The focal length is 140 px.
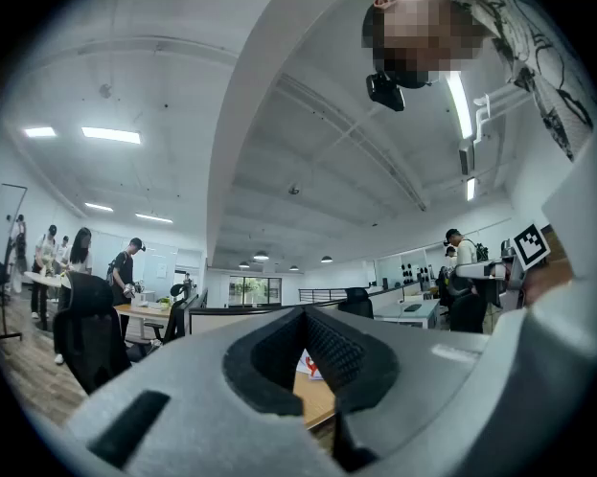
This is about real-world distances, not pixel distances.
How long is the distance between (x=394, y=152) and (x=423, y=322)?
281.5 cm

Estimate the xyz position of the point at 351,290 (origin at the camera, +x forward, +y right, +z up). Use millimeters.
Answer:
(1547, 600, -599)

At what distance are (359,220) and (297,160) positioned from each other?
3.64 metres

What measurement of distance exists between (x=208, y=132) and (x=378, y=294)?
400.8cm

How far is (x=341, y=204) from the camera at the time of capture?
434.9cm

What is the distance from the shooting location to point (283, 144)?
240.5cm

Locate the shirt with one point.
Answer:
(310, 364)

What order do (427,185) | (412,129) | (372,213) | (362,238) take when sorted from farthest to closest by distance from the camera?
(362,238), (372,213), (427,185), (412,129)

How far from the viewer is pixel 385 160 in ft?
7.88

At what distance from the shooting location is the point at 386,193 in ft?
12.14

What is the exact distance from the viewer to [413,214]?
175.46 inches

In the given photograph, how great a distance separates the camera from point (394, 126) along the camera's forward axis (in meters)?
1.75

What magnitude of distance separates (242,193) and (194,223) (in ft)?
8.67

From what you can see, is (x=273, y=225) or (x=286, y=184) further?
(x=273, y=225)

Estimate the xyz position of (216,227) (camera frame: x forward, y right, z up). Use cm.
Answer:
(240.5, -148.1, 19.7)

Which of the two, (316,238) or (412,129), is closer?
(412,129)

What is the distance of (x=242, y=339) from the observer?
6.5 centimetres

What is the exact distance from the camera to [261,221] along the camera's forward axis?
509.7cm
